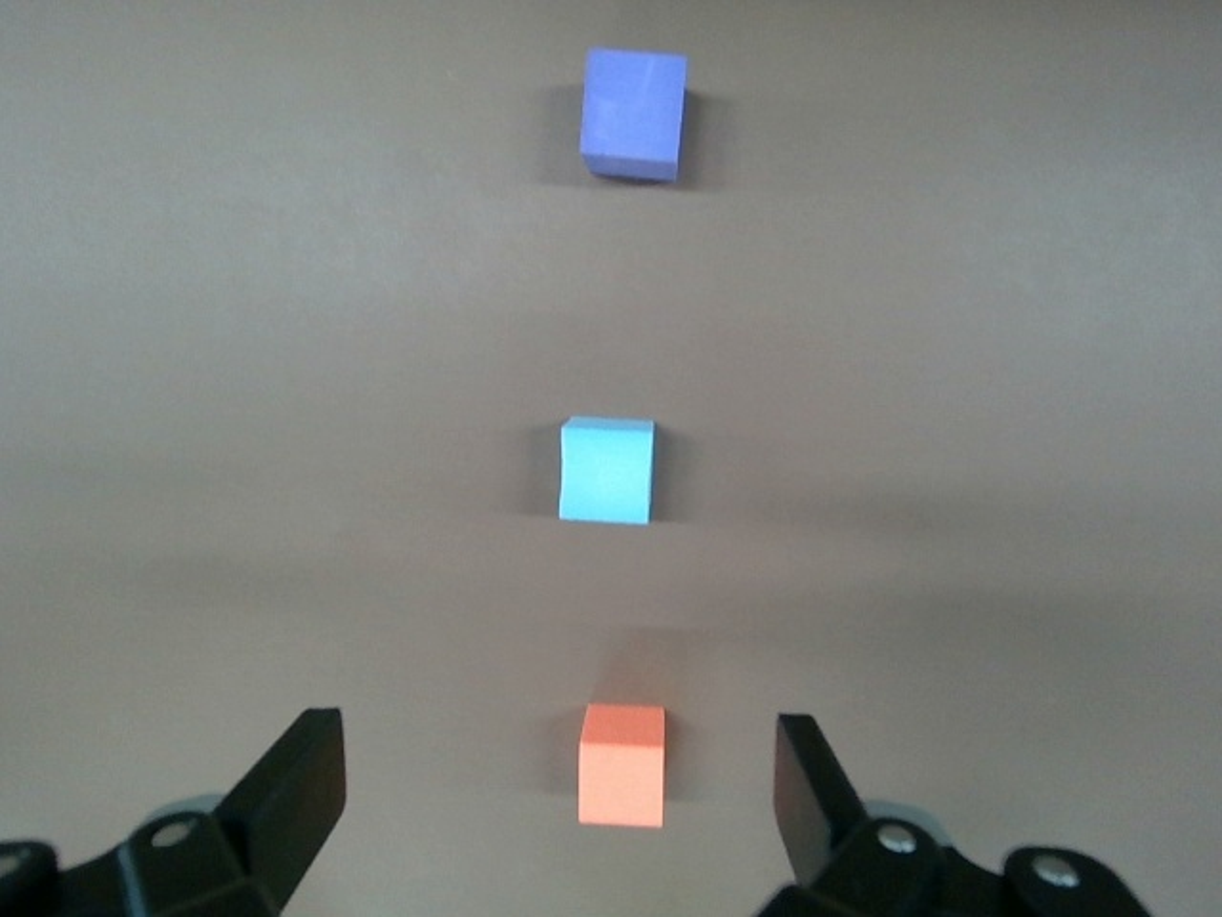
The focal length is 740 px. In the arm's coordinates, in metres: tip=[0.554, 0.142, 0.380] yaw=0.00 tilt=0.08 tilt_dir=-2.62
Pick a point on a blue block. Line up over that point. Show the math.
Blue block: pixel (634, 86)
Spot straight below the gripper: (628, 477)
Error right in the picture ≈ 0.007 m
Error up in the picture ≈ 0.237 m
Picture right, in the arm's axes = (cos(yaw), sin(yaw)) = (cos(0.00), sin(0.00)) = (1.000, 0.000)
Picture up, in the arm's axes = (-sin(yaw), cos(yaw)) = (0.000, 1.000)
Move = error right · picture right + error up · picture up = 0.007 · (1.000, 0.000) + 0.237 · (0.000, 1.000) = (0.007, 0.237) m
New position = tip + move = (0.554, 0.142) + (0.007, 0.237) = (0.561, 0.379) m
Distance to move = √(0.007² + 0.237²) = 0.237 m
Already lined up (within 0.02 m)? 0.237 ≥ 0.02, so no
